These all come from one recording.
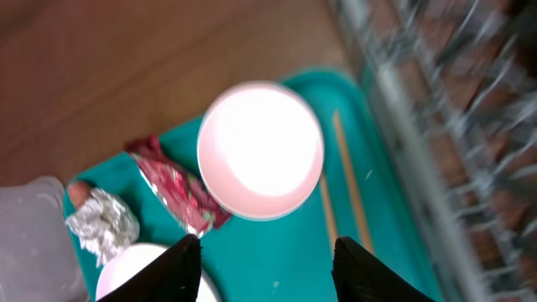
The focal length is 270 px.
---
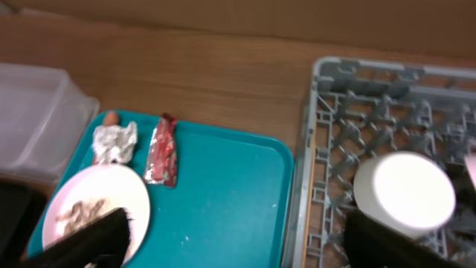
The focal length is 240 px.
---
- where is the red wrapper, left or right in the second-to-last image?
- Left
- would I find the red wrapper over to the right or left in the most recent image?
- Left
